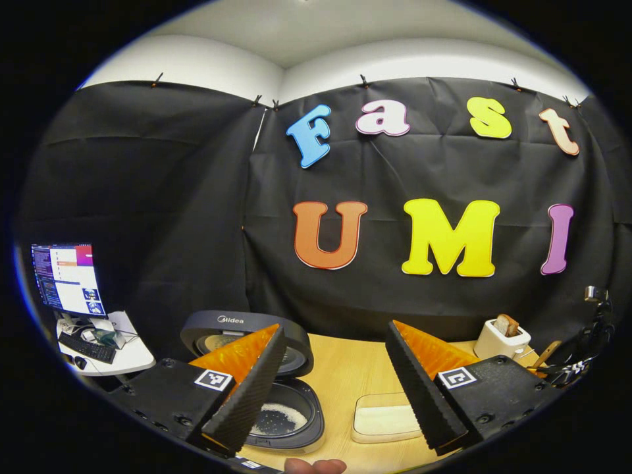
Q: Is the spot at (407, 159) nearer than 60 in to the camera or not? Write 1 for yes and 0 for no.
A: 1
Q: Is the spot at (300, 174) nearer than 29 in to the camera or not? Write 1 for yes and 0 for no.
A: 0
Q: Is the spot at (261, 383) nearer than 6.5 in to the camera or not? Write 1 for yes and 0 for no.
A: 1
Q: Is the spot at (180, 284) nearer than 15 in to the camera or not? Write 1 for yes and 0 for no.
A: 0
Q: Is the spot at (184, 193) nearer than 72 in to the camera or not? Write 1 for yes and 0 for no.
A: 1
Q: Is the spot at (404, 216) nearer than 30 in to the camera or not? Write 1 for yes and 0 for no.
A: 1
